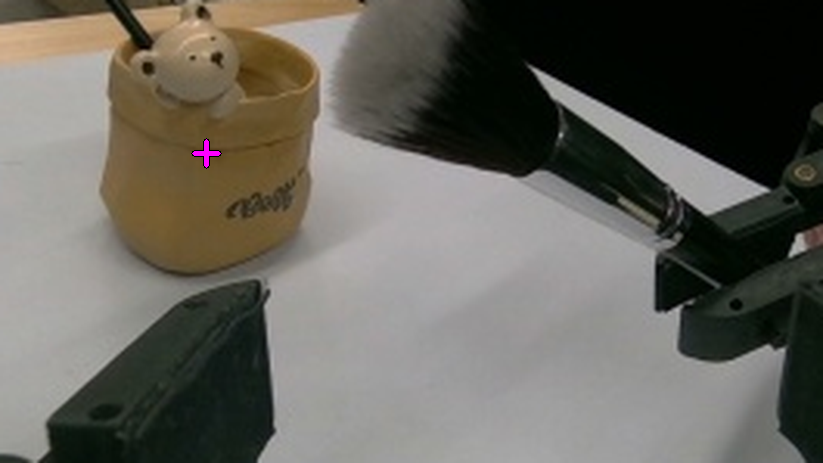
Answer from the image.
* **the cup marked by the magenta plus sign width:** 2.9 inches.
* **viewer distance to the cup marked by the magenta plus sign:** 9.6 inches.
